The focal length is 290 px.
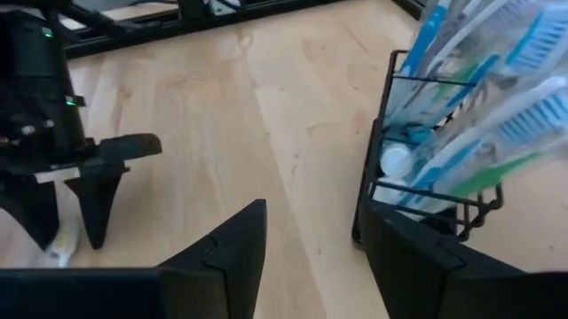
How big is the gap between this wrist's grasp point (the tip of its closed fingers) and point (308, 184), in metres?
0.190

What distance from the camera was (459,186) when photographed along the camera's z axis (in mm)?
156

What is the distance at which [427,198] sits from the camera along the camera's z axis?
171mm

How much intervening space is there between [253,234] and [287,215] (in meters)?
0.202

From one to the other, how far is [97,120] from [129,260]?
23.2cm

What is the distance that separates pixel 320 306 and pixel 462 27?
22.9 centimetres

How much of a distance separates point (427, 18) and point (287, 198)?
0.194m

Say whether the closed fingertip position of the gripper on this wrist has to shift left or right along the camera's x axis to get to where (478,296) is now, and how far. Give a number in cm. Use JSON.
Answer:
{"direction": "right", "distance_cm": 2.3}

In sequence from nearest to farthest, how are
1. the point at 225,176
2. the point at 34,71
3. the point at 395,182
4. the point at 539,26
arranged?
the point at 539,26
the point at 395,182
the point at 34,71
the point at 225,176

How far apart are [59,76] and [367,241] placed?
27.7cm

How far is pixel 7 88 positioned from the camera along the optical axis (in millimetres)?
211

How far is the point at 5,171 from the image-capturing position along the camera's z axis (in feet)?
0.761

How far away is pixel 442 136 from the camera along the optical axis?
0.151 metres

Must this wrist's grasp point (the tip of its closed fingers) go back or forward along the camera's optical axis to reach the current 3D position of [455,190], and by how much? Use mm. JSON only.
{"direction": "forward", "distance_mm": 51}

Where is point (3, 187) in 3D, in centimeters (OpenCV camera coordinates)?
(-23.1, 2.2, 23.3)

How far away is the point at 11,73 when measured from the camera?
21.5 centimetres

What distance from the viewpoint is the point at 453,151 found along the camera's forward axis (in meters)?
0.140

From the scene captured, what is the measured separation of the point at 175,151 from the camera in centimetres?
34.4

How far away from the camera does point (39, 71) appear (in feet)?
0.740

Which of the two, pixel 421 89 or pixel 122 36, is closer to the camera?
pixel 421 89

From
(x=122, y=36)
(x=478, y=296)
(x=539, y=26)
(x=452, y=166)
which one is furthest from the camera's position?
(x=122, y=36)

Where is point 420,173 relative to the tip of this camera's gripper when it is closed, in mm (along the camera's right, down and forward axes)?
(69, -11, 59)

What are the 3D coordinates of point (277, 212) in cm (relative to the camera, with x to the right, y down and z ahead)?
(-0.8, 5.1, 28.2)

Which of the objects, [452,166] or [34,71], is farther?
[34,71]

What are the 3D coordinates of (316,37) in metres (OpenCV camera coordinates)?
(0.052, -0.207, 0.479)

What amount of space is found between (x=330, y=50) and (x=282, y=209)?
0.287 m

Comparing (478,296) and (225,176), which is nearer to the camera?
(478,296)
